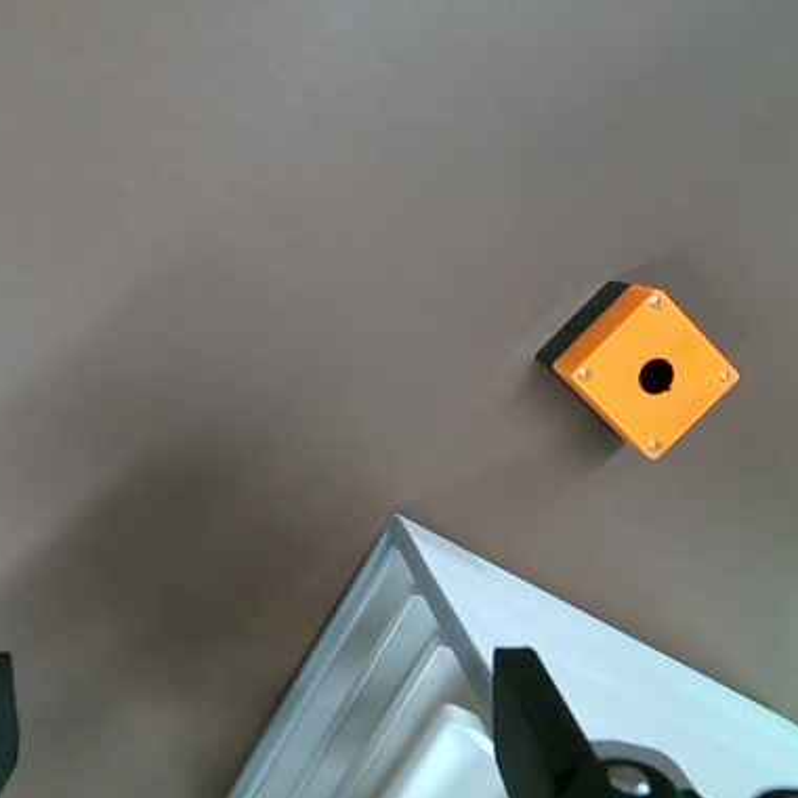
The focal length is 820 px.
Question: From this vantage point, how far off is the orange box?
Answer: 46.9 centimetres

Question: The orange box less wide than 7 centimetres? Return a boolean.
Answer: false

